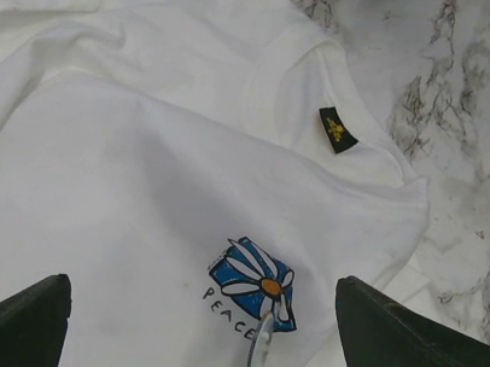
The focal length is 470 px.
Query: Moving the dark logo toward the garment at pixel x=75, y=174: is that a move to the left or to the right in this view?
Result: Left
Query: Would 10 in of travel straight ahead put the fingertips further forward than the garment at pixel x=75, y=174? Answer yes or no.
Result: Yes
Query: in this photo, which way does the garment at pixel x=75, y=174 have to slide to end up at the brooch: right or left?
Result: Right
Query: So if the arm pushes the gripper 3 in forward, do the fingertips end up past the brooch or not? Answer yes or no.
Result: Yes
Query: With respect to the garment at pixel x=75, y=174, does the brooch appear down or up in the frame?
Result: Down
